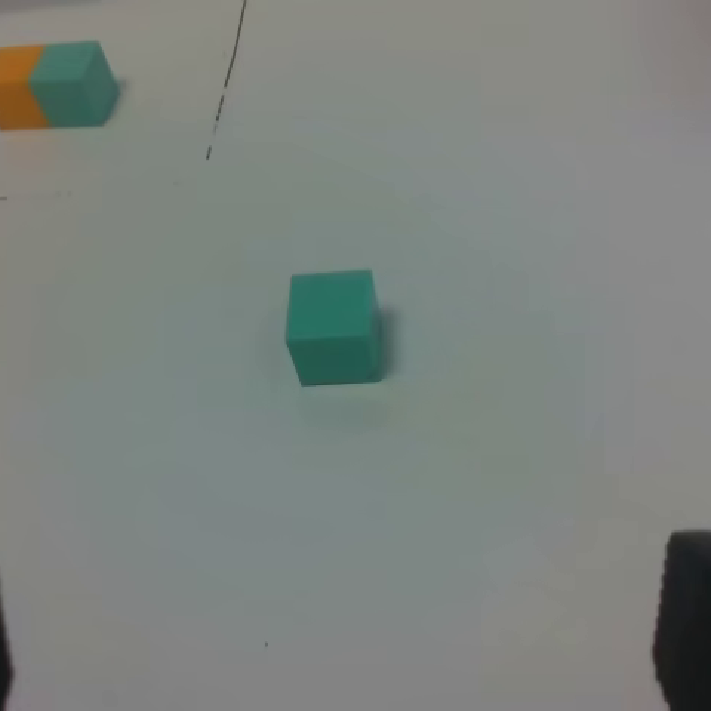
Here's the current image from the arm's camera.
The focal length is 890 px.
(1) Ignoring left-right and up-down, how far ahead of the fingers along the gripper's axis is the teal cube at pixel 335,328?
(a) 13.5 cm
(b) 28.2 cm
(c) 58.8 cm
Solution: b
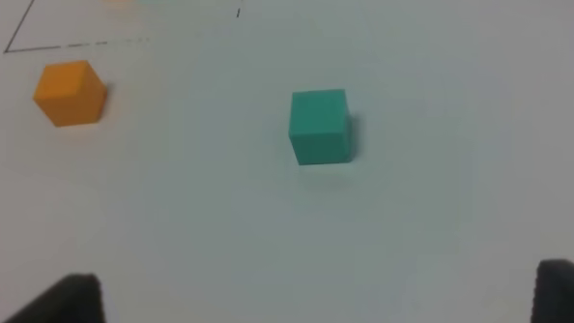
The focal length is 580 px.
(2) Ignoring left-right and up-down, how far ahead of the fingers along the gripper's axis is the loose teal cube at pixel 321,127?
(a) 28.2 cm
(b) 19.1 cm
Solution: a
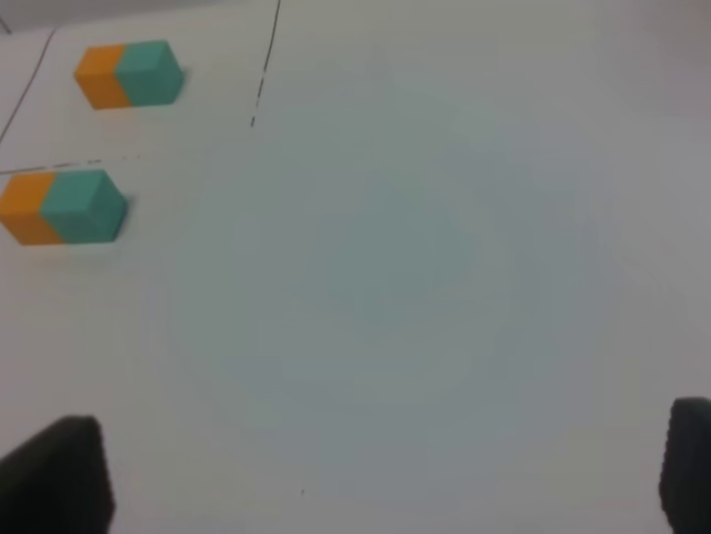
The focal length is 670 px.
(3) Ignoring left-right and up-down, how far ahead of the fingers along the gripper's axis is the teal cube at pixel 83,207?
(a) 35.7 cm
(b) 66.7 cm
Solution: a
